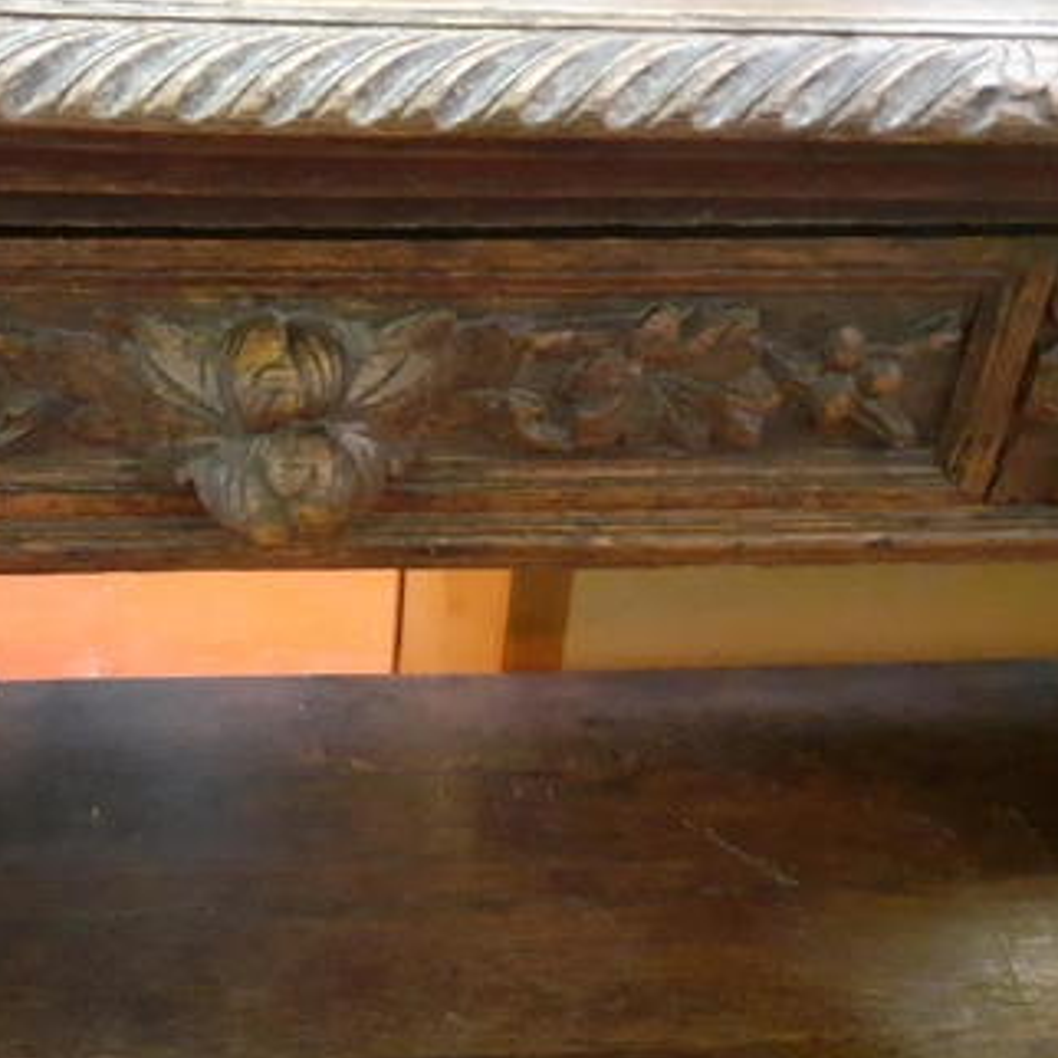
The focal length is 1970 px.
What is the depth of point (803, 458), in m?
0.71
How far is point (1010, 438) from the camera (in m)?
0.71
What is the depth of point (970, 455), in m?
0.71
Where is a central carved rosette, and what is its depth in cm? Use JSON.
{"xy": [290, 412], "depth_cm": 67.7}
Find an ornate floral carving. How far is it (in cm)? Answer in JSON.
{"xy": [257, 386], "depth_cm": 66.9}
